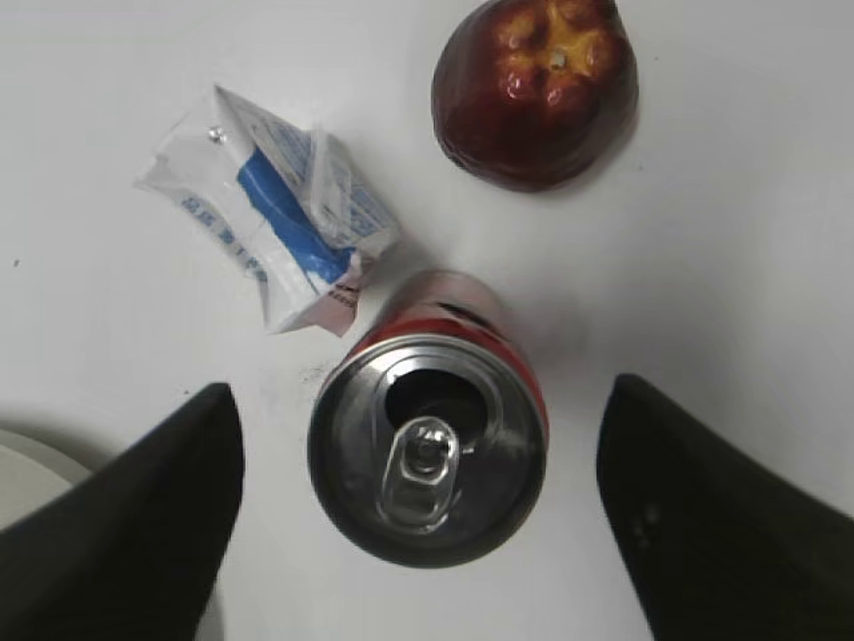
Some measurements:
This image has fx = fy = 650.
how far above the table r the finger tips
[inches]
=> 6 inches.
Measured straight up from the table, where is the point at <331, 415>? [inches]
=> 6 inches.
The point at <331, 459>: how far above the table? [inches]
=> 6 inches.
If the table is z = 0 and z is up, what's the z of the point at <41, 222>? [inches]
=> 0 inches.
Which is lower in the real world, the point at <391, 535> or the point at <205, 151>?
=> The point at <205, 151>.
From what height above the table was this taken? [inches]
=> 11 inches.
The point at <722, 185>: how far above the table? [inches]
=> 0 inches.
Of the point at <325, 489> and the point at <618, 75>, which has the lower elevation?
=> The point at <618, 75>.
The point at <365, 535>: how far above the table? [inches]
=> 6 inches.
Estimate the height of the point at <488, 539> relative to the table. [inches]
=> 5 inches.
